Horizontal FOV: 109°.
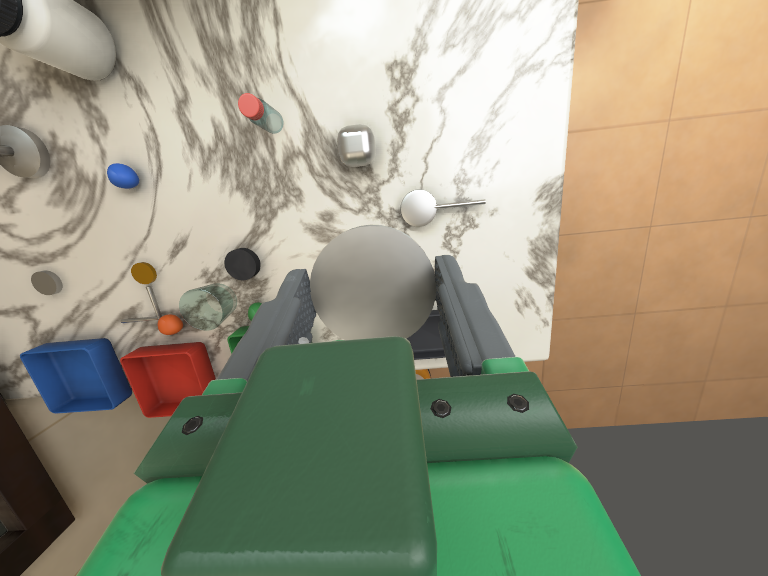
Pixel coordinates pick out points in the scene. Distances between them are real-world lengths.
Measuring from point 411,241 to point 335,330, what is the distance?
6.7 centimetres

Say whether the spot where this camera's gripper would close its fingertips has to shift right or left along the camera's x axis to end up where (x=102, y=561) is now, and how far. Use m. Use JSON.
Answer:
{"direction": "left", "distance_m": 0.042}

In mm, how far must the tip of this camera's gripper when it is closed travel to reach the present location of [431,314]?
248

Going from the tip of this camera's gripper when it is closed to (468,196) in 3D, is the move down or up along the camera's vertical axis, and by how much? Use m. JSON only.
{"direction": "up", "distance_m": 0.117}

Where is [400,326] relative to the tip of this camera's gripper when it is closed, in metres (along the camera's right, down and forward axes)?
(0.016, 0.025, 0.001)

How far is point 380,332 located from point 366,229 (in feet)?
0.19

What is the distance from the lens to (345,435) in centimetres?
4.0

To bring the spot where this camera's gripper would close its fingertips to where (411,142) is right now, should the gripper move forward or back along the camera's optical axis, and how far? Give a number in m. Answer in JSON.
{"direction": "forward", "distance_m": 0.187}

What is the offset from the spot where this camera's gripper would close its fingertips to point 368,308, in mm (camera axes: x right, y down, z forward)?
(-3, 14, -2)

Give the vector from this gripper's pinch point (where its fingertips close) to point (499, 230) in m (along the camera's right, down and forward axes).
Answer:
(0.162, -0.075, 0.216)

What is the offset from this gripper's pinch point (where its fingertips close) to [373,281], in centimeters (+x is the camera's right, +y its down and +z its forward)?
(0.0, -0.1, -0.6)

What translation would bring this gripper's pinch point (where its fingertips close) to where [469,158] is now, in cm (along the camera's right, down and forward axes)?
(11.4, -16.0, 19.0)

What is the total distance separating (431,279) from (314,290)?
0.213 ft

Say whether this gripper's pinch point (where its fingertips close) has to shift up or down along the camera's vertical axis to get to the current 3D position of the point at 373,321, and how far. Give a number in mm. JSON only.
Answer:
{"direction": "down", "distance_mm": 22}

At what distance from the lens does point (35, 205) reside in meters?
0.38

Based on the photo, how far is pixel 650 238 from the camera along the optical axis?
3.908 ft

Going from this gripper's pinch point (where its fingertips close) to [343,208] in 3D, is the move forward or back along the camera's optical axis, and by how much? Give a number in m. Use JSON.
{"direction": "forward", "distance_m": 0.212}

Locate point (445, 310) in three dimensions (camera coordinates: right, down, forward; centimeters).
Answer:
(2.5, 0.9, 11.3)

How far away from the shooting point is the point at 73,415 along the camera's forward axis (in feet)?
1.89

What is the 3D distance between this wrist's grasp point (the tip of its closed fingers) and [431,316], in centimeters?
24.7
